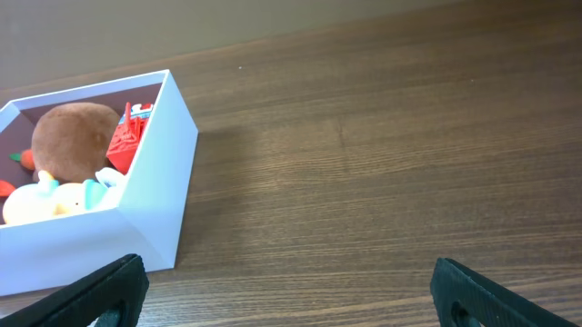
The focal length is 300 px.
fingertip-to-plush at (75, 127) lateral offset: Left 212mm
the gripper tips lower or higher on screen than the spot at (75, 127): Lower
